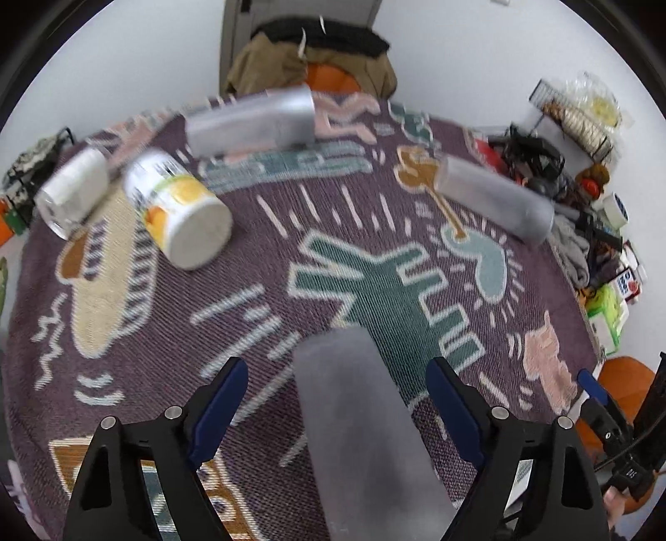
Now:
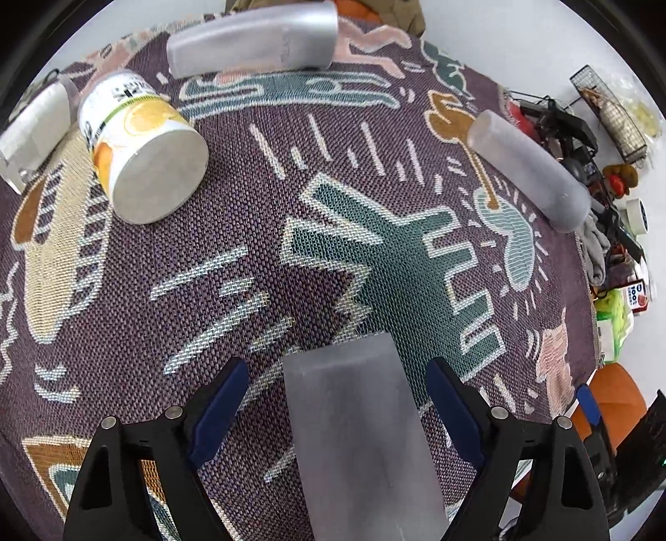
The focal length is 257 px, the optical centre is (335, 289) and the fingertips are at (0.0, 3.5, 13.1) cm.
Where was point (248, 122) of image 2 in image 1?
[256, 196]
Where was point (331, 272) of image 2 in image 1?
[326, 301]
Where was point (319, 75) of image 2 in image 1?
[306, 150]
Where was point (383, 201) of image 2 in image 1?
[362, 246]
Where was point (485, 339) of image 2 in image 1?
[463, 345]
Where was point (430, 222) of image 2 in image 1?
[402, 257]
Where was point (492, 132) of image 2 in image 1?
[452, 174]
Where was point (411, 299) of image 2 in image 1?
[391, 317]
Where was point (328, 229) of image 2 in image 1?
[321, 271]
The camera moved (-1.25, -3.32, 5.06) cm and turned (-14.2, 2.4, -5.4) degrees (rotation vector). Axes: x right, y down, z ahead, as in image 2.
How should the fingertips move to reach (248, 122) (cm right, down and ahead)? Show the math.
In image 1: (256, 196)
Lens distortion: too large to triangulate
Depth by eye ≈ 16.0 cm
Right of the camera ≈ -6.7 cm
Down from the camera ≈ -12.9 cm
From the fingertips = (right, down, depth) - fingertips = (-6.7, -12.9, 16.0) - (0.0, 3.5, 13.1) = (-6.7, -16.4, 2.9) cm
Is that point where the fingertips would close? no
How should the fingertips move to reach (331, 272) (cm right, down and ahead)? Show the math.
In image 1: (326, 301)
Lens distortion: small
Corrected for the turn = (326, 301) rotated by (14.2, -2.4, 5.4) degrees = (317, 235)
Disparity in y = 235 - 272 = -37 px
Pixels from centre = 235 - 289 = -54 px
Depth = (focal length * move down - pixels from centre * move ahead) / disparity = (257 * (-3.32) - (-54) * 5.06) / (-37) = (-853.24 - (-273.24)) / (-37) = -580 / (-37) = 15.7 cm
Right of the camera = (x - centre x) * depth / focal length = (331 - 335) * 15.7 / 257 = -0.2 cm
Down from the camera = (y - centre y) * depth / focal length = (272 - 289) * 15.7 / 257 = -1.0 cm
From the fingertips = (right, down, depth) - fingertips = (-0.2, -1.0, 15.7) - (0.0, 3.5, 13.1) = (-0.2, -4.5, 2.6) cm
Is that point where the fingertips would close? no
